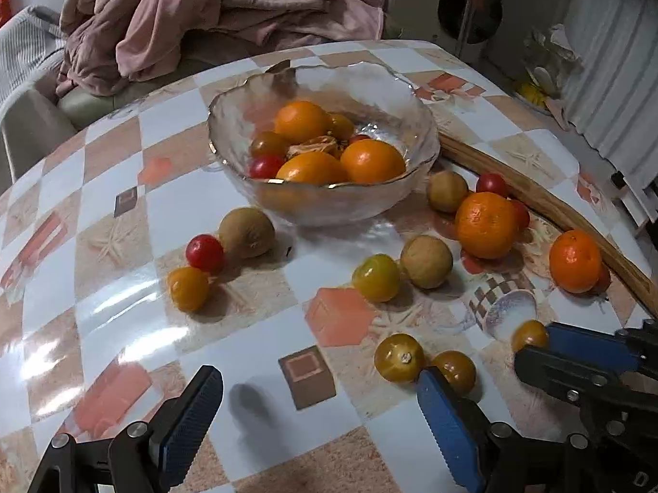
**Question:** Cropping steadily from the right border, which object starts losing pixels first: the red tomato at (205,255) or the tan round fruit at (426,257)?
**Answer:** the tan round fruit

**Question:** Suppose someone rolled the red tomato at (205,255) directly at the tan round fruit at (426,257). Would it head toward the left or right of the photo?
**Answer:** right

